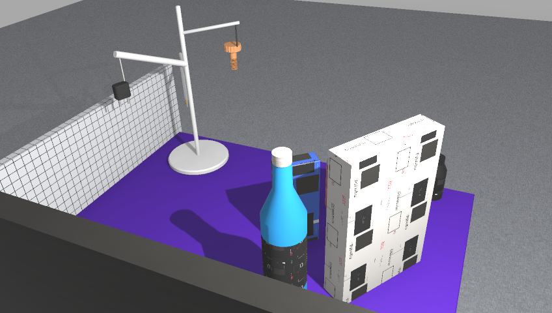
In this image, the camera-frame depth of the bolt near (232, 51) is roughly 105 cm.
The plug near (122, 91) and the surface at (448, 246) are 74 cm apart.
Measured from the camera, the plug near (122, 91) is 99 cm away.
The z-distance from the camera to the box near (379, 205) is 74 cm.
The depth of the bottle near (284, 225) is 72 cm.
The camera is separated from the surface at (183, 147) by 127 cm.
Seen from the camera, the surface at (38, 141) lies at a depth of 93 cm.
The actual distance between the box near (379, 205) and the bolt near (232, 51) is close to 51 cm.
